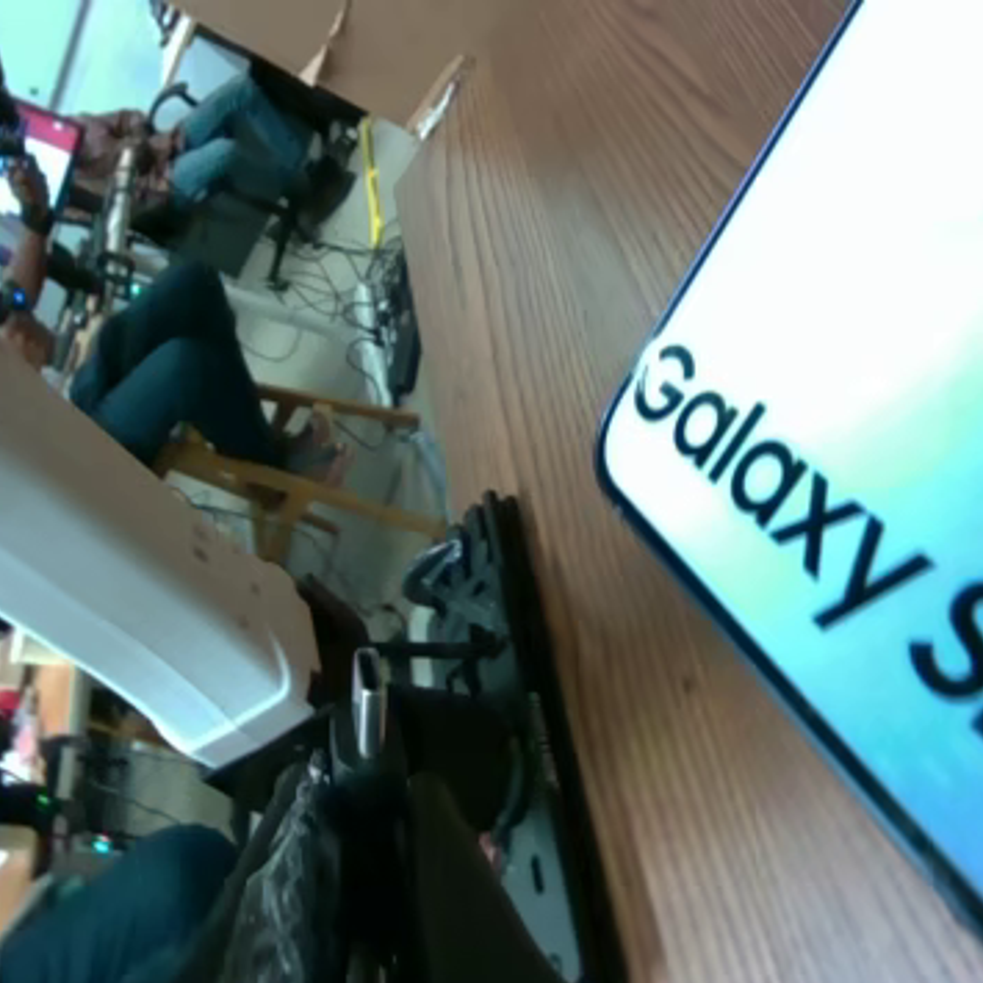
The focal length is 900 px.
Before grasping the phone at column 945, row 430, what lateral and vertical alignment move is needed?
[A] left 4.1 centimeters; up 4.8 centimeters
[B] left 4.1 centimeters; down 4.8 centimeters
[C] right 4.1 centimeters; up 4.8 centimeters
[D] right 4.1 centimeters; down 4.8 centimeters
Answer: C
